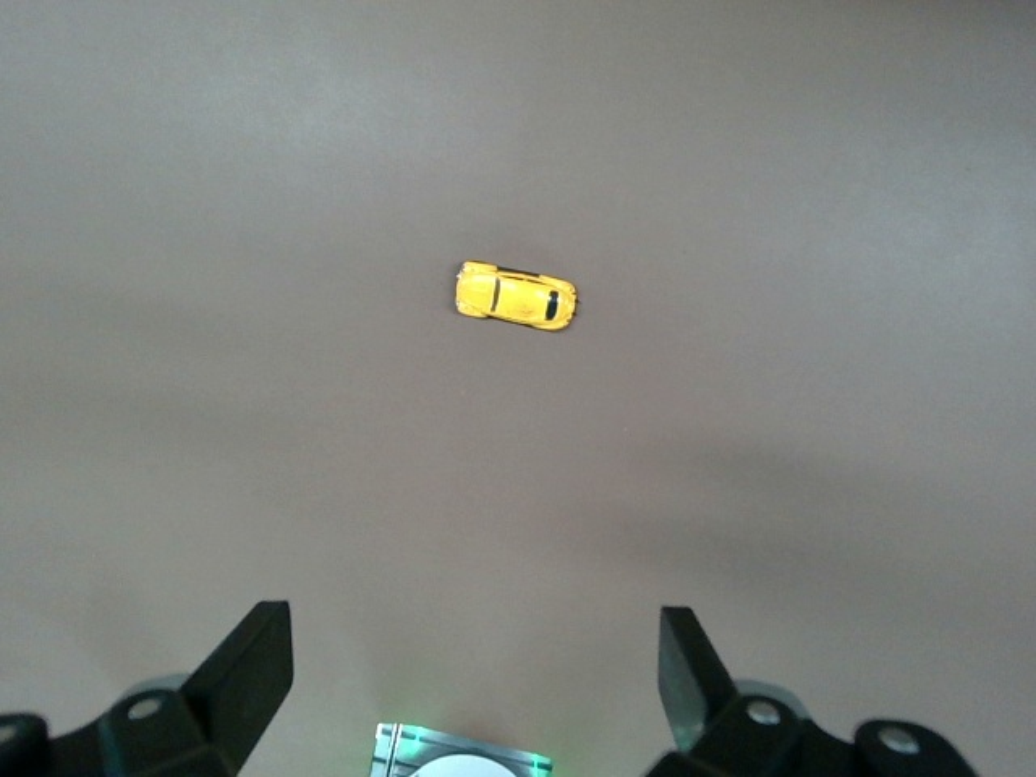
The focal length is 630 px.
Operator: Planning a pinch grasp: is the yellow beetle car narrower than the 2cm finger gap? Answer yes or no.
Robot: no
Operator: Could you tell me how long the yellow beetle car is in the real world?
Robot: 10.7cm
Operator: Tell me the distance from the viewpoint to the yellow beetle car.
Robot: 54.6cm
